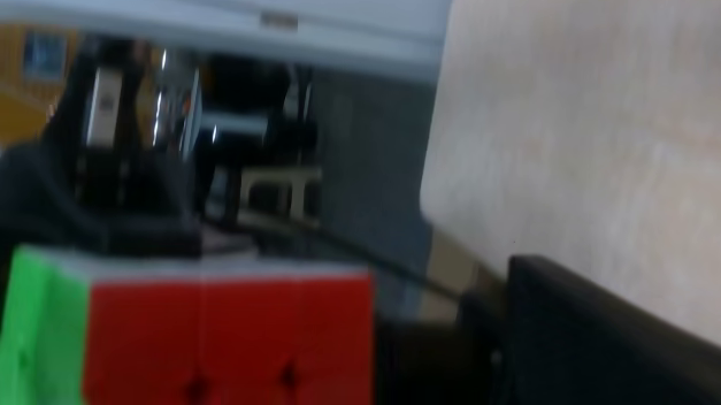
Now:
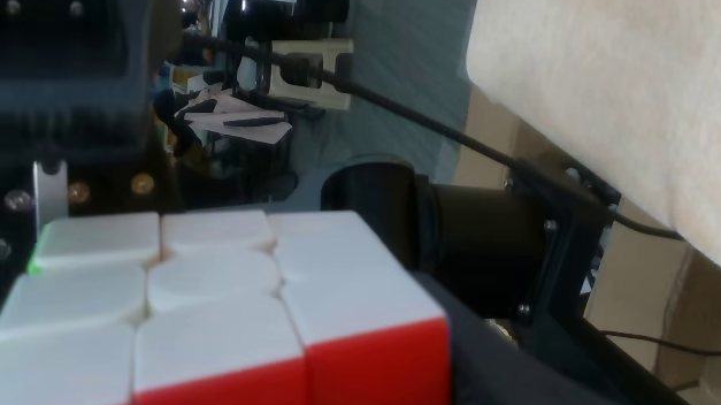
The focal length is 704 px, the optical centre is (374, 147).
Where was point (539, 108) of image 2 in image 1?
[486, 245]
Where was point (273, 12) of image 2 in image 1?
[243, 142]
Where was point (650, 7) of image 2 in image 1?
[572, 158]
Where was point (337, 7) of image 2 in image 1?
[306, 135]
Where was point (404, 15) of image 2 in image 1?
[370, 145]
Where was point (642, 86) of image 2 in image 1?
[571, 228]
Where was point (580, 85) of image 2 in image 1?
[519, 225]
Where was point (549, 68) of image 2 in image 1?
[492, 208]
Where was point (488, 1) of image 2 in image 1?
[437, 146]
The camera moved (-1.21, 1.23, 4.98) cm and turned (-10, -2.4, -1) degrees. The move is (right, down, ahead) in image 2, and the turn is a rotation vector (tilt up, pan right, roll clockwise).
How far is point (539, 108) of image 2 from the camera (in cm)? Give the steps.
Same point in image 1: (486, 245)
Lens distortion: small
Without the rotation = (486, 245) rotated by (10, 2.4, 1) degrees = (515, 124)
Shift in x = 515 - 539 = -24 px
Pixels from centre = 515 - 374 = 141 px
Depth = (focal length · move right - pixels from centre · move ahead) / shift = (704 · (-1.21) - 141 · 4.98) / (-24) = (-851.84 - 702.18) / (-24) = -1554.02 / (-24) = 64.8 cm
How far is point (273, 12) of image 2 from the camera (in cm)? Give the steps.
Same point in image 1: (243, 142)
Lens distortion: small
Without the rotation = (243, 142) rotated by (10, 2.4, 1) degrees = (273, 16)
Shift in y = 16 - 12 = 4 px, too small to triangulate
Estimated depth ≈ 354.9 cm
